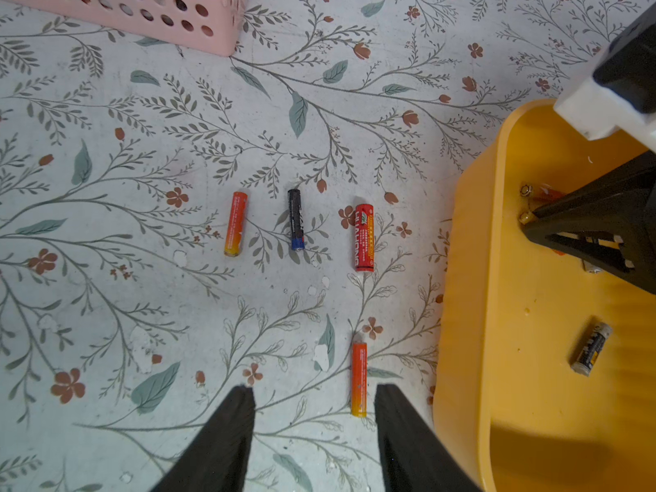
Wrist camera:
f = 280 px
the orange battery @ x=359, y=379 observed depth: 0.182 m
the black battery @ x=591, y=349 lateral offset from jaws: 0.198 m to the right
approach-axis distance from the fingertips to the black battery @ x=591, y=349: 0.085 m
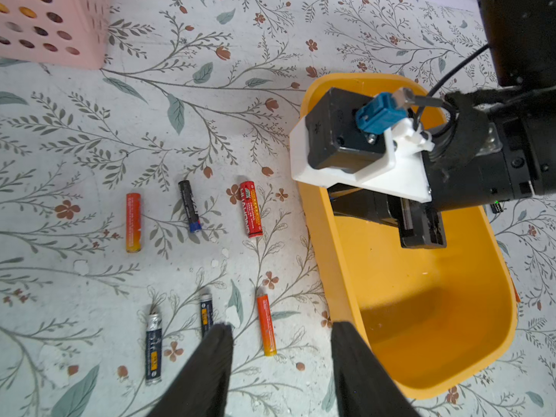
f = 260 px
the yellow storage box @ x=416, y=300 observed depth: 0.265 m
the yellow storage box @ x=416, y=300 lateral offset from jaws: 0.131 m to the right
